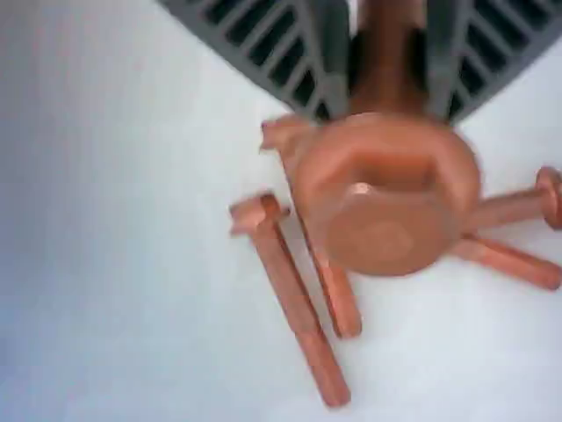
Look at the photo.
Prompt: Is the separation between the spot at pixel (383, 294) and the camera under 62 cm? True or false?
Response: True

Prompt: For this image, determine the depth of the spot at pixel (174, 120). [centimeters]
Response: 26.1 cm

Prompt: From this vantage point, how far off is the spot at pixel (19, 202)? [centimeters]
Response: 25.2 cm

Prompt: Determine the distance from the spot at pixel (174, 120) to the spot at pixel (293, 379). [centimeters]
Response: 18.3 cm

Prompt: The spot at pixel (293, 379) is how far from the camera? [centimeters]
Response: 25.5 cm

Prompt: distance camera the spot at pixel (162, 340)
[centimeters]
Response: 25.2 cm

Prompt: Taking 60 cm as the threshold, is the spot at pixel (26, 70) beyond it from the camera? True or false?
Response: False

